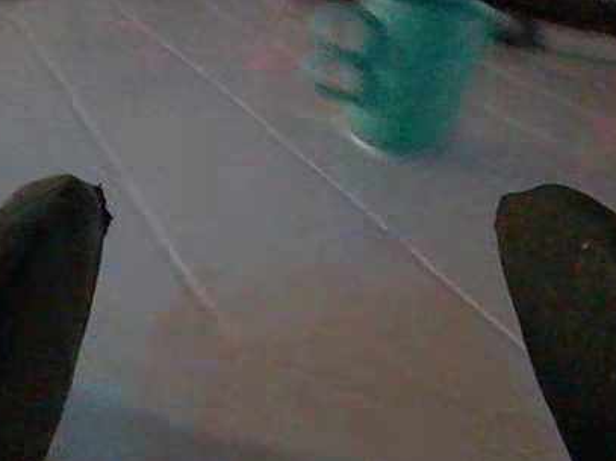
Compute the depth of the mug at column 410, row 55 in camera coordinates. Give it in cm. 33.4 cm
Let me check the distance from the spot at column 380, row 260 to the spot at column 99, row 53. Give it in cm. 30.1 cm
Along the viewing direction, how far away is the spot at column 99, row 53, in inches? 17.9 in
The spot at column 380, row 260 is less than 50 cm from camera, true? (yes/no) yes
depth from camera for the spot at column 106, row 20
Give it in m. 0.540 m
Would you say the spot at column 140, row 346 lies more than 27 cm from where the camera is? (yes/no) no
